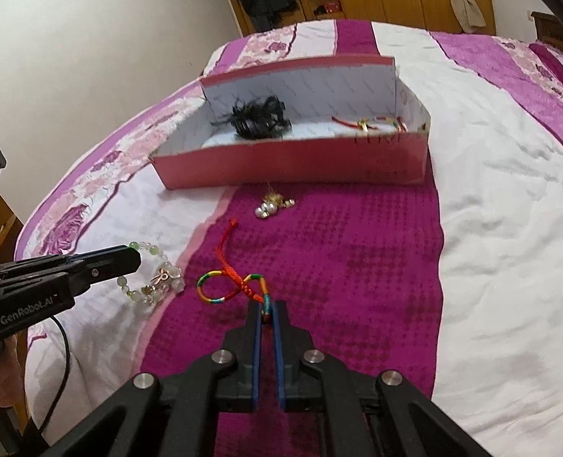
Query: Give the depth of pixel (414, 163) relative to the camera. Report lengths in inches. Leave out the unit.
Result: 7.1
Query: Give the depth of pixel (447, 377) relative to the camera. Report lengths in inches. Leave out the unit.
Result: 3.5
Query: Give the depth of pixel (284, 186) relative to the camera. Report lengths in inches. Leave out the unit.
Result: 8.7
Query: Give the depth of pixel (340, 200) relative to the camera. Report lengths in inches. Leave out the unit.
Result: 7.5
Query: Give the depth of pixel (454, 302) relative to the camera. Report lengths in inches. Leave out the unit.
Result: 4.5
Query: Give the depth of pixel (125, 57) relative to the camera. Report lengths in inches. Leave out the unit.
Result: 52.3
